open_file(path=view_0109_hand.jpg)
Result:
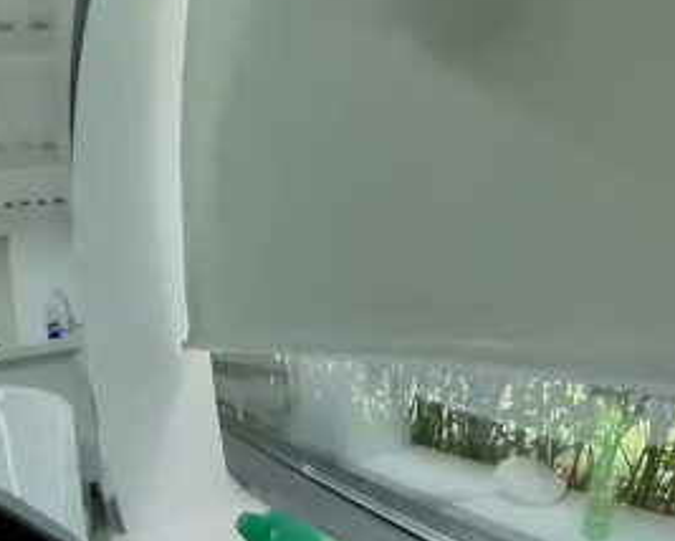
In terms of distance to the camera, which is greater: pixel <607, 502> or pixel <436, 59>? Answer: pixel <607, 502>
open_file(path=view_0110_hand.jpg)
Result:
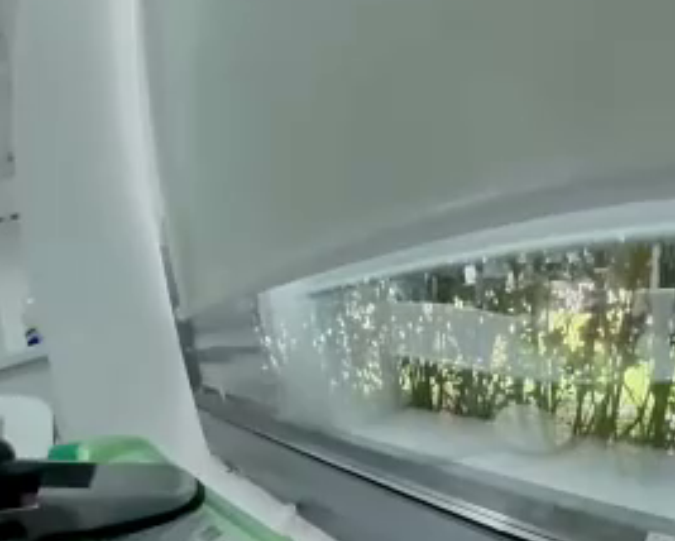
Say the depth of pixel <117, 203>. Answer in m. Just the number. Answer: 0.619
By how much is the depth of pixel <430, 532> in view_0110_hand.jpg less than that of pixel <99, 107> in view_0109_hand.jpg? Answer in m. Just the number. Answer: 0.325
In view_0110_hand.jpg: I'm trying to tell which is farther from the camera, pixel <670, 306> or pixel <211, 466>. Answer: pixel <211, 466>
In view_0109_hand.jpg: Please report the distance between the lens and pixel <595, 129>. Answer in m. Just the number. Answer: 0.139
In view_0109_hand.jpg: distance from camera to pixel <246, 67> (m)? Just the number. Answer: 0.434
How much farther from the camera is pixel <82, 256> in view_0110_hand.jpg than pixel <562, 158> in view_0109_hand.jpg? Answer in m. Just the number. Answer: 0.427
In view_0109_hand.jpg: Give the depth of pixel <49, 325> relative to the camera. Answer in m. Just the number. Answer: 1.338
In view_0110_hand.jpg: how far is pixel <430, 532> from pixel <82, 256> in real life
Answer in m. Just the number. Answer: 0.642
